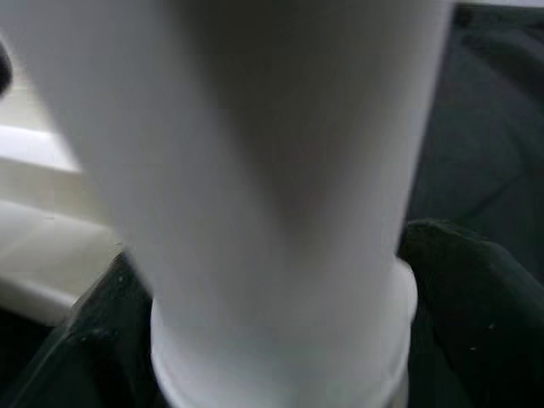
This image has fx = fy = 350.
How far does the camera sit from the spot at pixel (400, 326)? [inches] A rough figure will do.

3 in

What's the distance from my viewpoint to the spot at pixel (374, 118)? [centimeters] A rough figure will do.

4 cm

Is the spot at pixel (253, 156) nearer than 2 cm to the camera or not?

no

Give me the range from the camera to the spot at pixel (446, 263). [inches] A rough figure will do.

3 in

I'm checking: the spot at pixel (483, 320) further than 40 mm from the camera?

yes

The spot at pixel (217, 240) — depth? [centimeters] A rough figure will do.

5 cm

